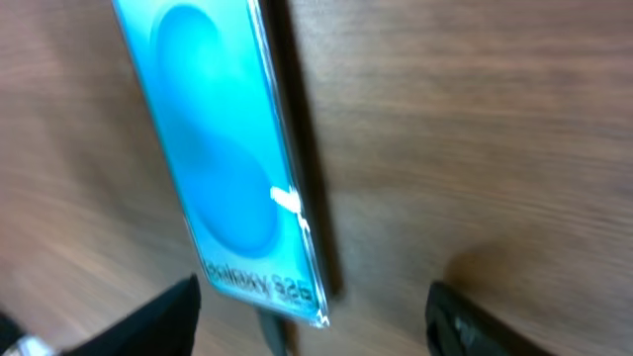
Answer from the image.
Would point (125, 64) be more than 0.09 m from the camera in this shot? Yes.
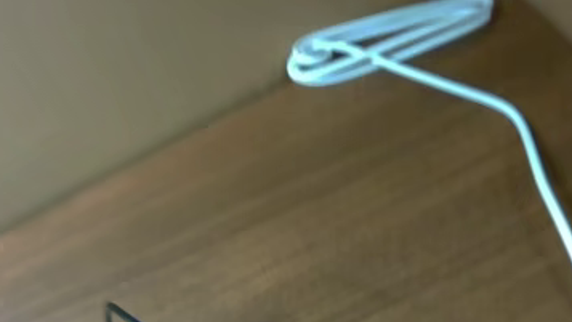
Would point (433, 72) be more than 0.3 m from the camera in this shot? Yes.
